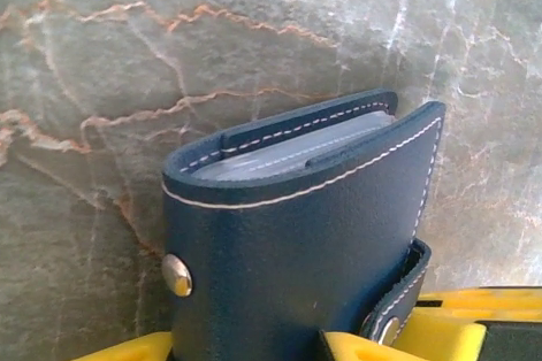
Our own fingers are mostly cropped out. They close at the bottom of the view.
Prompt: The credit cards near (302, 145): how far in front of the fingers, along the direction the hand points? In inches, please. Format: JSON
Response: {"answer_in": 0.6}

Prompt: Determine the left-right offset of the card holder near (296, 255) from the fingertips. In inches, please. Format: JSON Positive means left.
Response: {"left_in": -0.3}

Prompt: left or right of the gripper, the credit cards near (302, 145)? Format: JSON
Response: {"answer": "right"}

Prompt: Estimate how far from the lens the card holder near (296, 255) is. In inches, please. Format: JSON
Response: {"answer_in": 2.9}

